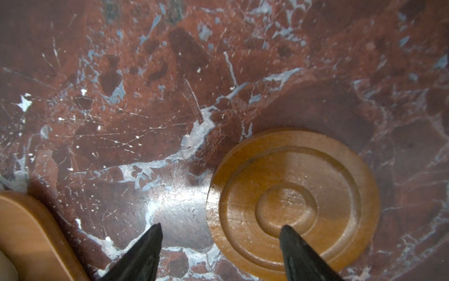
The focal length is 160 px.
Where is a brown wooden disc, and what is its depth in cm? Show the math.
Location: (292, 178)
Endpoints: (207, 217), (377, 190)
Span in the image = √((377 - 207)² + (217 - 190)²) = 172 px
True span ≈ 10.9 cm
Distance from the camera = focal length · true span / span in the image = 160 · 10.9 / 172 = 10.1 cm
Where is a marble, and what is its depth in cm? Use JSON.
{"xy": [138, 86], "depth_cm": 10.7}
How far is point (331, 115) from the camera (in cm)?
9.8
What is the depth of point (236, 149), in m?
0.101
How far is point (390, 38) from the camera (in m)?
0.086
